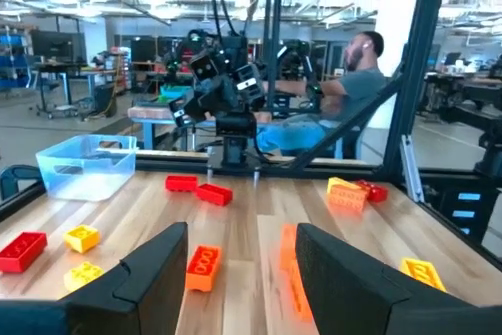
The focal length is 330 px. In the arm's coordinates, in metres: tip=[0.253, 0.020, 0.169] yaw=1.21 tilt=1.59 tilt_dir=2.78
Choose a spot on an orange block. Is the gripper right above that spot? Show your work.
Orange block: pixel (203, 266)
Spot straight below the gripper: below the picture
Error right in the picture ≈ -0.025 m
Error up in the picture ≈ 0.233 m
Picture right, in the arm's axes = (cos(yaw), sin(yaw)) = (cos(1.21), sin(1.21)) = (0.353, 0.936)
Picture up, in the arm's axes = (-sin(yaw), cos(yaw)) = (-0.936, 0.353)
Move = error right · picture right + error up · picture up = -0.025 · (0.353, 0.936) + 0.233 · (-0.936, 0.353) = (-0.227, 0.059) m
Target = tip + move = (0.253, 0.020) + (-0.227, 0.059) = (0.026, 0.079) m
Distance to move = √((-0.227)² + 0.059²) = 0.235 m
Lined up (within 0.02 m)? 0.235 ≥ 0.02, so no
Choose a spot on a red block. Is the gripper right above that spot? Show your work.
Red block: pixel (19, 254)
Spot straight below the gripper: below the picture
Error right in the picture ≈ -0.252 m
Error up in the picture ≈ 0.247 m
Picture right, in the arm's axes = (cos(yaw), sin(yaw)) = (cos(1.21), sin(1.21)) = (0.353, 0.936)
Picture up, in the arm's axes = (-sin(yaw), cos(yaw)) = (-0.936, 0.353)
Move = error right · picture right + error up · picture up = -0.252 · (0.353, 0.936) + 0.247 · (-0.936, 0.353) = (-0.320, -0.149) m
Target = tip + move = (0.253, 0.020) + (-0.320, -0.149) = (-0.067, -0.129) m
Distance to move = √((-0.320)² + (-0.149)²) = 0.353 m
Lined up (within 0.02 m)? 0.353 ≥ 0.02, so no
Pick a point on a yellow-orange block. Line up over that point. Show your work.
Yellow-orange block: pixel (83, 235)
Spot straight below the gripper: below the picture
Error right in the picture ≈ -0.192 m
Error up in the picture ≈ 0.295 m
Picture right, in the arm's axes = (cos(yaw), sin(yaw)) = (cos(1.21), sin(1.21)) = (0.353, 0.936)
Picture up, in the arm's axes = (-sin(yaw), cos(yaw)) = (-0.936, 0.353)
Move = error right · picture right + error up · picture up = -0.192 · (0.353, 0.936) + 0.295 · (-0.936, 0.353) = (-0.344, -0.076) m
Target = tip + move = (0.253, 0.020) + (-0.344, -0.076) = (-0.091, -0.056) m
Distance to move = √((-0.344)² + (-0.076)²) = 0.352 m
Already lined up (within 0.02 m)? 0.352 ≥ 0.02, so no
